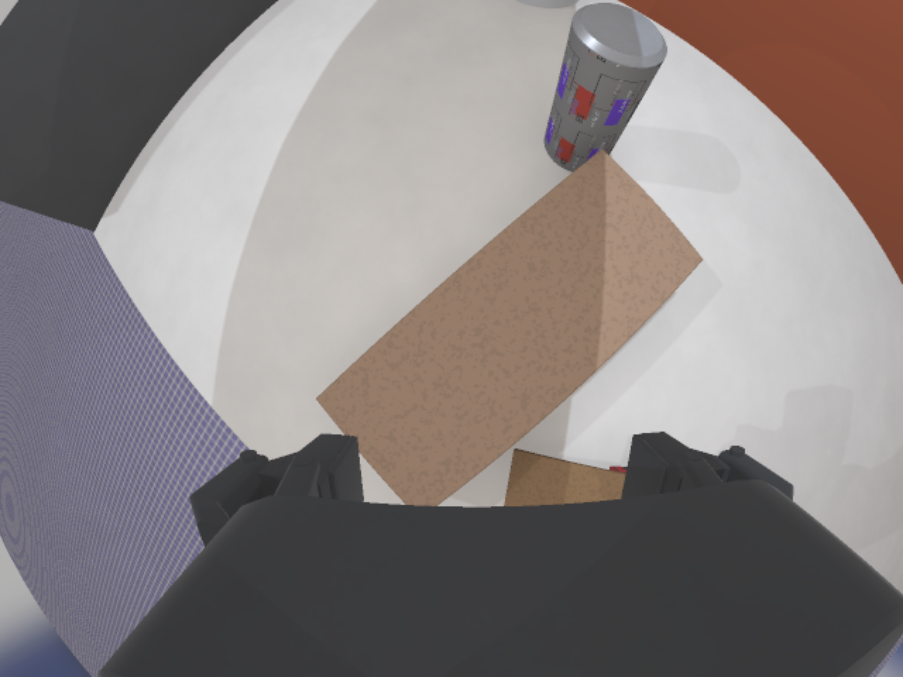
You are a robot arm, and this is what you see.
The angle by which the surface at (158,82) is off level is 90°.
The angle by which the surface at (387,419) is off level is 0°.
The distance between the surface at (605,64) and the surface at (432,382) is 19.7 centimetres.
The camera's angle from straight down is 6°.
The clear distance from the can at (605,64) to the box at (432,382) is 0.6 centimetres.
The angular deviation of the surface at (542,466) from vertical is 59°.
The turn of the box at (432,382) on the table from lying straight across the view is 41°.
